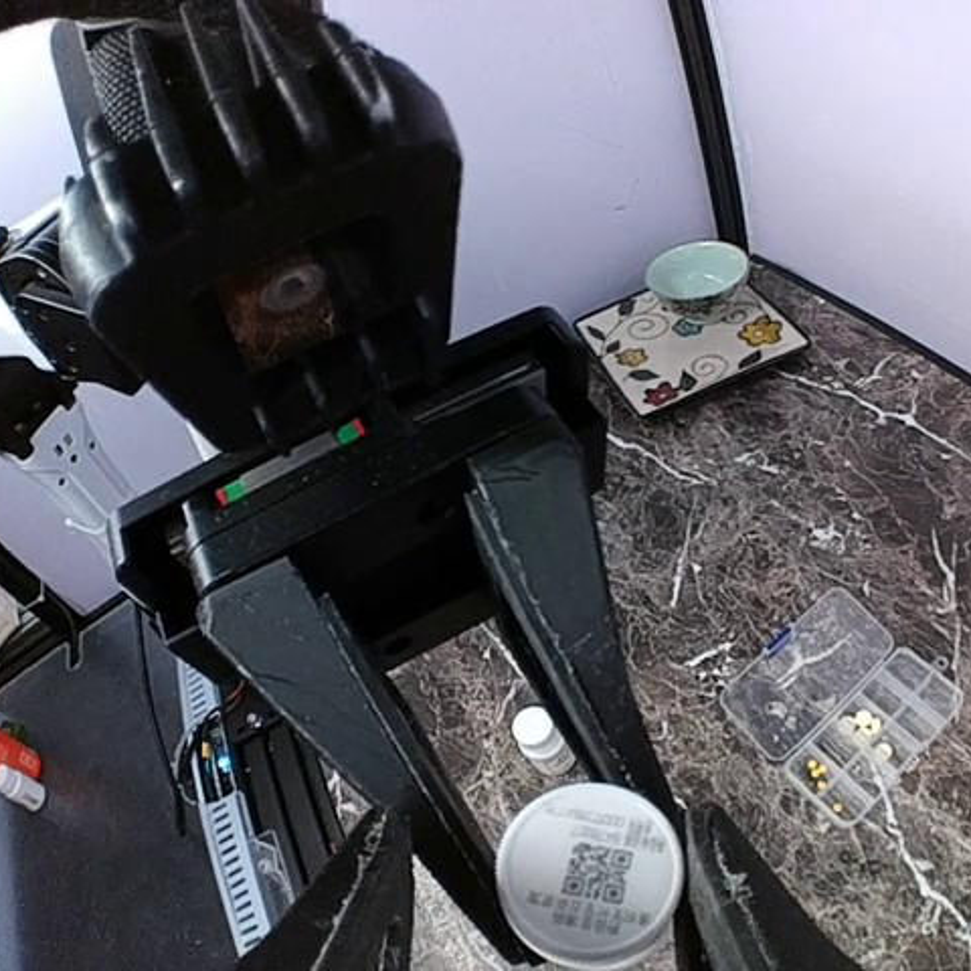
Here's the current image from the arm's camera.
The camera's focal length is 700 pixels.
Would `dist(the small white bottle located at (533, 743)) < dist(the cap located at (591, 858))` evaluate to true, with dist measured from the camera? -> no
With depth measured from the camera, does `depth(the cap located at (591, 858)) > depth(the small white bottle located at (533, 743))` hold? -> no
